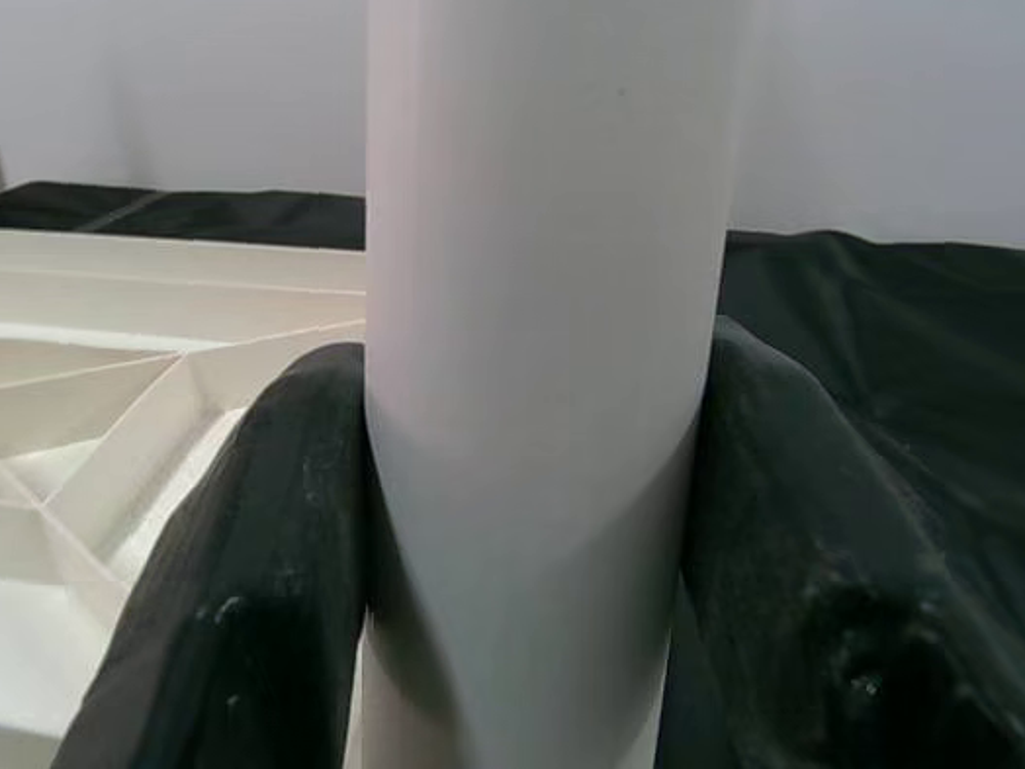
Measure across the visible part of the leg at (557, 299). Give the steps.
Real size ≈ 3.2 cm
Edge pixels: (366, 298), (716, 300)
Apparent size = sqrt((716 - 366)^2 + (300 - 298)^2) = 350 px
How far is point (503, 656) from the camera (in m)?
0.07
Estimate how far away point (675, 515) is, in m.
0.07
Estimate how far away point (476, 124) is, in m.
0.06
